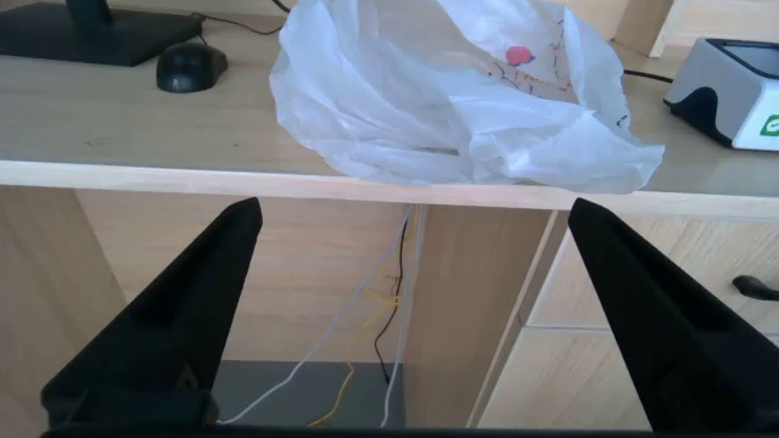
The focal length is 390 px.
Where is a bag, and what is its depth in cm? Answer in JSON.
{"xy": [433, 90], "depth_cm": 18.8}
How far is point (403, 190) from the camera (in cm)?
26.7
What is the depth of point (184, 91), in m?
0.363
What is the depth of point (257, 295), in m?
0.992
